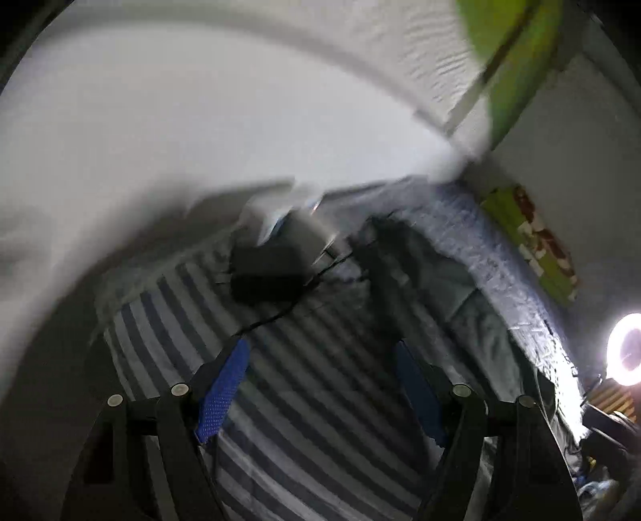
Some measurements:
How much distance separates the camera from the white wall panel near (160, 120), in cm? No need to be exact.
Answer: Approx. 14 cm
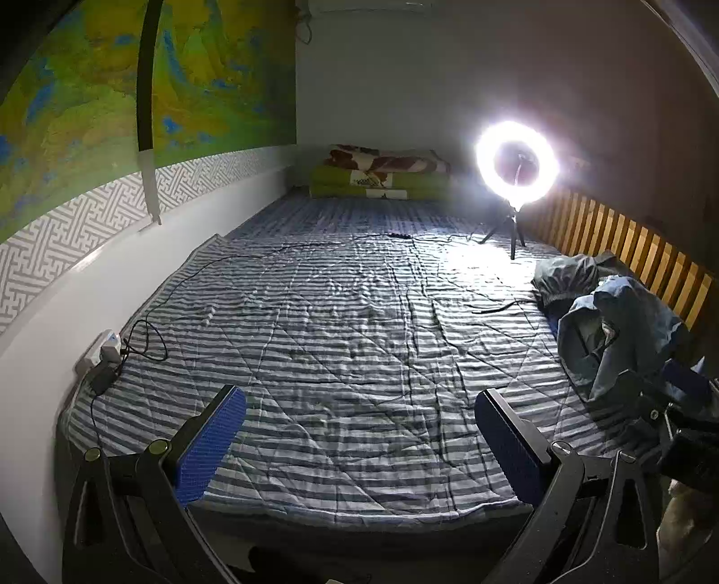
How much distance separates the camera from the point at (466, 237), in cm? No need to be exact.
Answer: Approx. 109 cm
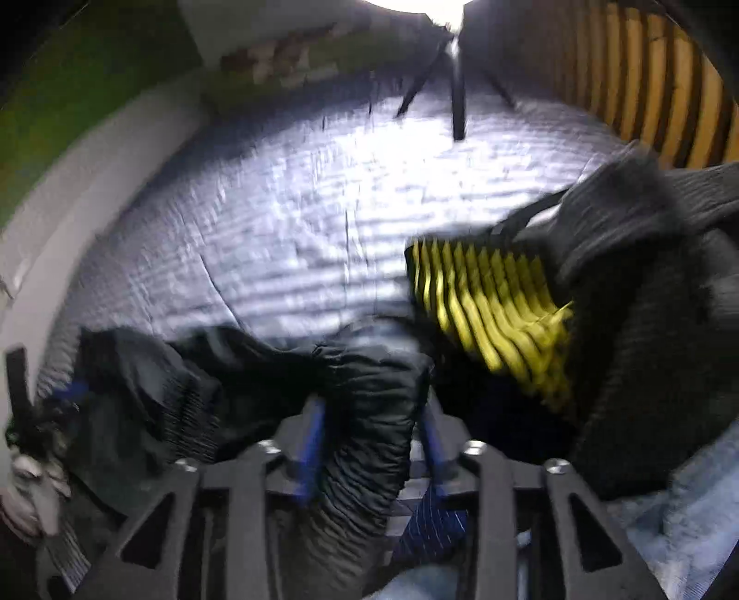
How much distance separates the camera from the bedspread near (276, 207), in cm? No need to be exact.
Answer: Approx. 27 cm
